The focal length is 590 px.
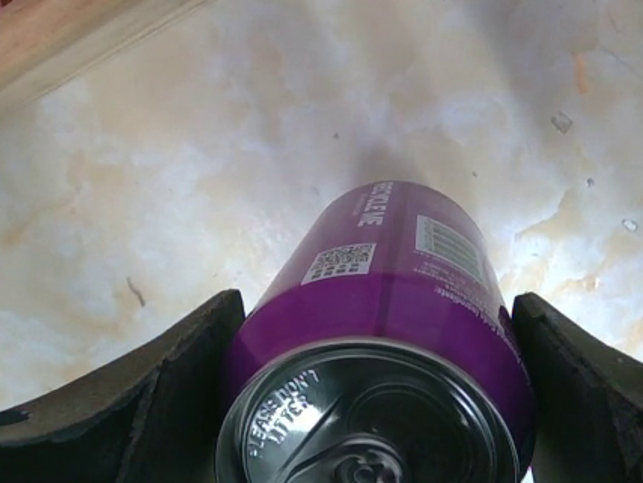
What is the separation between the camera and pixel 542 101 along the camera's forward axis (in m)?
0.203

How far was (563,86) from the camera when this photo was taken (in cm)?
20.0

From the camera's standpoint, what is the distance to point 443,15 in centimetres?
20.2

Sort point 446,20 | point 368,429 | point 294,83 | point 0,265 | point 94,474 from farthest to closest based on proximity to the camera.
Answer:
point 0,265
point 294,83
point 446,20
point 368,429
point 94,474

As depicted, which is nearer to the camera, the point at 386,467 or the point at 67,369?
the point at 386,467

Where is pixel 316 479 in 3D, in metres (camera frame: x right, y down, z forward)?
(-0.001, 0.042, 0.104)

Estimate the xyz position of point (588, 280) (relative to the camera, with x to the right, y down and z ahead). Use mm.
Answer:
(104, 15, 220)

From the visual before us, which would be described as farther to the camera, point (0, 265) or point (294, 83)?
point (0, 265)

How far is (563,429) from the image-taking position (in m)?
0.098

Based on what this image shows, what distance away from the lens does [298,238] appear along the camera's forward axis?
0.797ft

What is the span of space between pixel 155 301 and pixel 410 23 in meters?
0.161

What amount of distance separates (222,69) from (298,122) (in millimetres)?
35

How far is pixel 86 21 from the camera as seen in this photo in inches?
7.13

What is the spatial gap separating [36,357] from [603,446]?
0.917ft

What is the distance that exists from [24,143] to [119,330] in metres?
0.091

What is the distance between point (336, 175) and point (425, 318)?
0.444ft

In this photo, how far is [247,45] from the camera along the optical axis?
222 millimetres

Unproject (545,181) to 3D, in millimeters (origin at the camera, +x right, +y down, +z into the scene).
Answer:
(84, -22, 212)

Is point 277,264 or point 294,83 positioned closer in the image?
point 294,83

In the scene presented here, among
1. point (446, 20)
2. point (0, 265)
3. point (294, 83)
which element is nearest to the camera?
point (446, 20)

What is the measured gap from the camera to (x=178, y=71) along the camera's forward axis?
232 mm

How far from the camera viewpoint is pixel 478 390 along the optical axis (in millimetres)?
96

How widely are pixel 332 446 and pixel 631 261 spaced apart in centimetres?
16.3
